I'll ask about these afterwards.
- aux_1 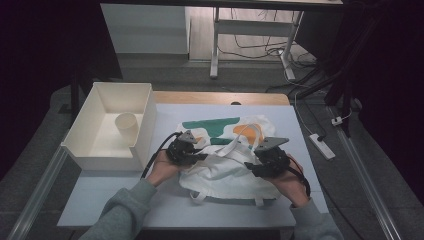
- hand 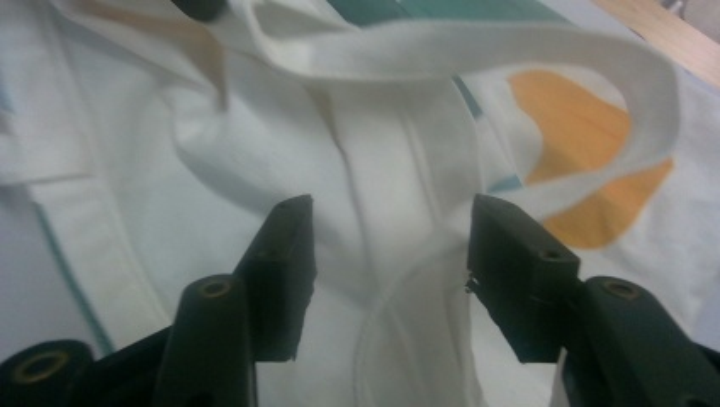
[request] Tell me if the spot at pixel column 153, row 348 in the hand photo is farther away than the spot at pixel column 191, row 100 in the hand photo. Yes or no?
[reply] no
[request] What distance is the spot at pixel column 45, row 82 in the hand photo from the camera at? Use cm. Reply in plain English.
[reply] Its depth is about 17.0 centimeters.
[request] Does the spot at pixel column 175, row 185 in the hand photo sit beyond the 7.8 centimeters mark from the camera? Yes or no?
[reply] yes
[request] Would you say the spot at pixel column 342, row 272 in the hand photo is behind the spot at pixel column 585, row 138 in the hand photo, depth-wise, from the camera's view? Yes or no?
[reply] no
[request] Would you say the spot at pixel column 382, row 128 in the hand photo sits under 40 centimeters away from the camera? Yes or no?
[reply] yes
